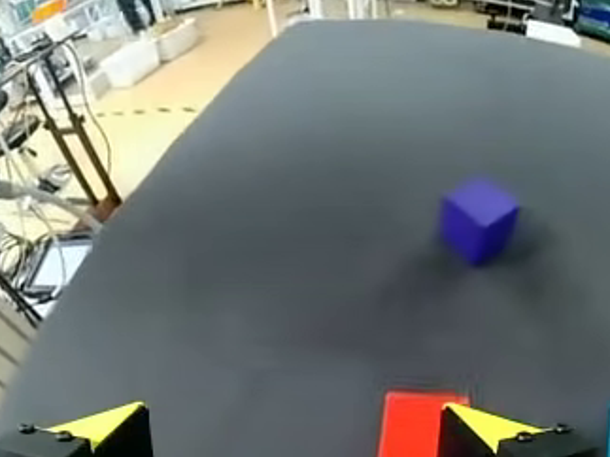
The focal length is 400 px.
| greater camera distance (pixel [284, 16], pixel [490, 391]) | Pixel [284, 16]. |
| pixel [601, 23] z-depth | 2.646 m. |
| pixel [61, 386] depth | 0.175 m. |
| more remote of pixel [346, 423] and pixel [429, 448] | Pixel [346, 423]. |
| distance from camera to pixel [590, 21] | 2.682 m. |
